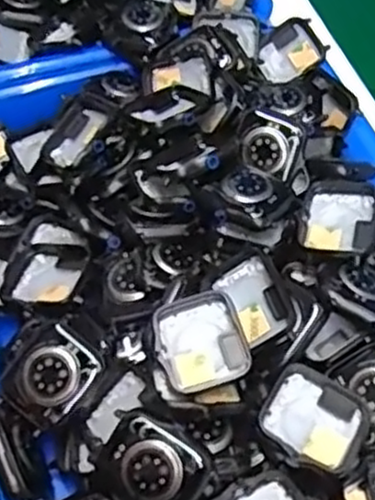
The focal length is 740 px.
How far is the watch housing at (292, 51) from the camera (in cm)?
46.9
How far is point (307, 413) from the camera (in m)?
0.309
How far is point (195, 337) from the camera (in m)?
0.320
